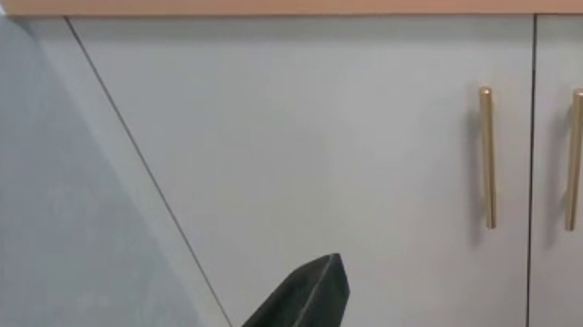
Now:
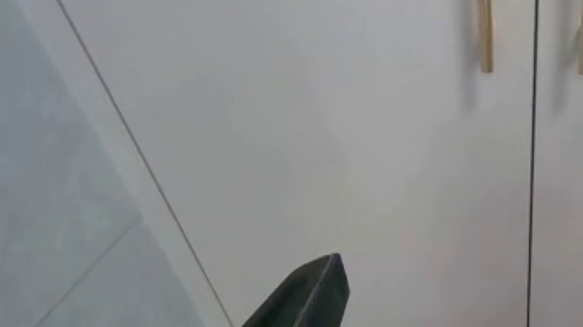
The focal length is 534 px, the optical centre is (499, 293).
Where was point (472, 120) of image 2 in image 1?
[477, 252]
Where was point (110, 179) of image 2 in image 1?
[172, 291]
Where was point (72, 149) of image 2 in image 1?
[145, 274]
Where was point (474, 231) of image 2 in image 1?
out of view
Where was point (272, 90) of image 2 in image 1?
[312, 230]
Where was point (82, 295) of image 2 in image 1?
out of view
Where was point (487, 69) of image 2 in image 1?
[491, 225]
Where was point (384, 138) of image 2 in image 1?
[404, 263]
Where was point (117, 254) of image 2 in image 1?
out of view
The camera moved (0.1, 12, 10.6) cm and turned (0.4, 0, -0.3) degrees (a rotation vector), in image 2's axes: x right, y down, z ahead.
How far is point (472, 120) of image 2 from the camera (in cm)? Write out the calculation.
Same point in image 1: (477, 252)
Lens distortion: small
Corrected for the turn = (477, 252) rotated by (-0.4, 0, 0.3) degrees = (477, 256)
Parallax in y = 256 − 120 = 136 px
Pixels from centre = 256 − 293 = -37 px
Depth = (focal length × move down − pixels from centre × move ahead) ÷ parallax = (534 × 12 − (-37) × 10.6) ÷ 136 = (6408 − (-392.2)) ÷ 136 = 6800.2 ÷ 136 = 50.0 cm
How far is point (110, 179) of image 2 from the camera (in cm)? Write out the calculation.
Same point in image 1: (172, 291)
Lens distortion: small
Corrected for the turn = (172, 291) rotated by (-0.4, 0, 0.3) degrees = (172, 293)
Parallax in y = 293 − 179 = 114 px
Pixels from centre = 293 − 293 = 0 px
Depth = (focal length × move down − pixels from centre × move ahead) ÷ parallax = (534 × 12 − 0 × 10.6) ÷ 114 = (6408 − 0) ÷ 114 = 6408 ÷ 114 = 56.2 cm
